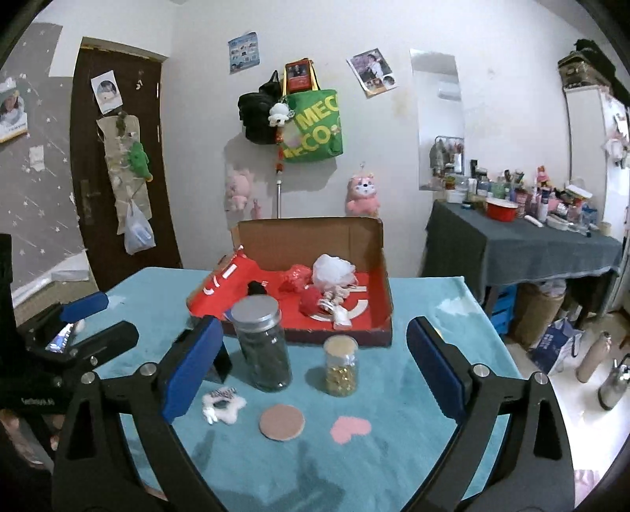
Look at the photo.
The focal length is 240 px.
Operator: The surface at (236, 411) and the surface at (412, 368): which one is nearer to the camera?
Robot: surface at (236, 411)
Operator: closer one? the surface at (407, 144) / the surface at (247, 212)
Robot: surface at (407, 144)
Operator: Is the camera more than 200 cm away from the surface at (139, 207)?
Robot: No.
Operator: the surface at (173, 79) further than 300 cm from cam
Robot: No.
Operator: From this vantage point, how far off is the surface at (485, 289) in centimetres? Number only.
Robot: 78.4
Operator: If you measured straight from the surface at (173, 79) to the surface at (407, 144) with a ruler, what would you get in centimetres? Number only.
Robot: 170.1
